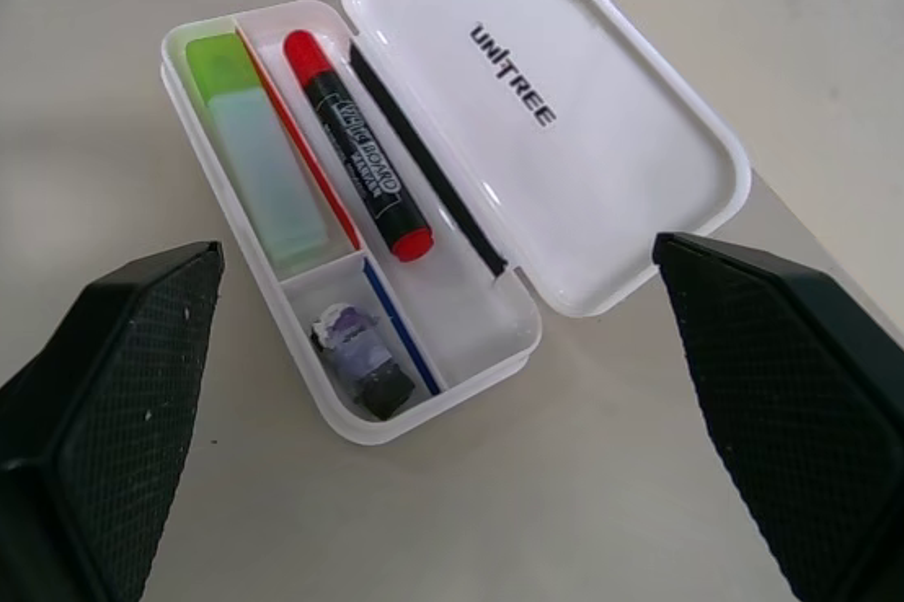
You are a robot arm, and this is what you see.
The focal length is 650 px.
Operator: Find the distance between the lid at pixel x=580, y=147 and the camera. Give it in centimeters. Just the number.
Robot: 24.7
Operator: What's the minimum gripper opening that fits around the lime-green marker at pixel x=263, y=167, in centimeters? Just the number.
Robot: 2.7
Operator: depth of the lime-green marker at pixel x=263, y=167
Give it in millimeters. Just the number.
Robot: 262
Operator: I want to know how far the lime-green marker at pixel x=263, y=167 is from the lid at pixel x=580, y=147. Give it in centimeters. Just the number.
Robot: 12.5
